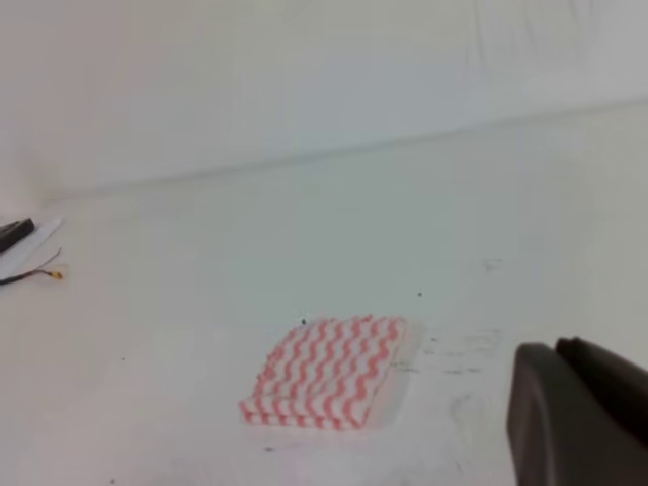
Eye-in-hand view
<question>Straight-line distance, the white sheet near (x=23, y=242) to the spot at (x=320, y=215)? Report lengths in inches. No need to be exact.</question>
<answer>19 in.</answer>
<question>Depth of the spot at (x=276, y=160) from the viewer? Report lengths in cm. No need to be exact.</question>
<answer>81 cm.</answer>
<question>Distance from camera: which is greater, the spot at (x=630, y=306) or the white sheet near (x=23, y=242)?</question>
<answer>The white sheet near (x=23, y=242).</answer>
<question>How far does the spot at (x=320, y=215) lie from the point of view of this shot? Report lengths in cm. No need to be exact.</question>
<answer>64 cm.</answer>
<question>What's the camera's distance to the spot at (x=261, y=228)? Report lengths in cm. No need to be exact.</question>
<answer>65 cm.</answer>
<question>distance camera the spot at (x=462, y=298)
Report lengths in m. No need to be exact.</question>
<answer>0.44 m.</answer>
